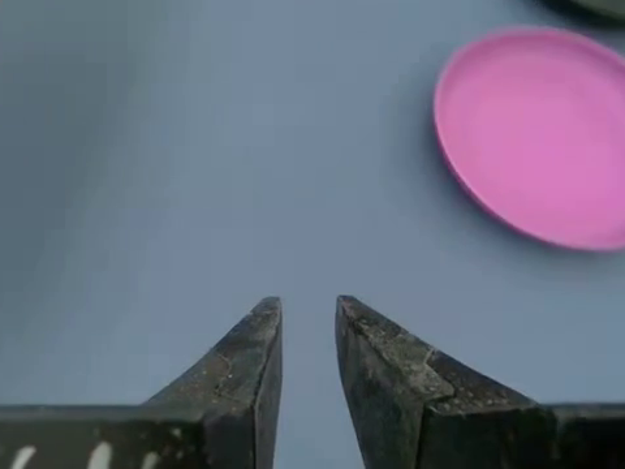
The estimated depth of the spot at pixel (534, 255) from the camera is 0.309 metres.
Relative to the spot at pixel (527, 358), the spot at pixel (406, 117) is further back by 0.055 metres.
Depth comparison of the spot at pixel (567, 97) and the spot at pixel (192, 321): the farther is the spot at pixel (567, 97).
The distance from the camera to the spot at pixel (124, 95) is 0.315 metres.
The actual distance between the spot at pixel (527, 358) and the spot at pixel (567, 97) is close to 0.216 metres.
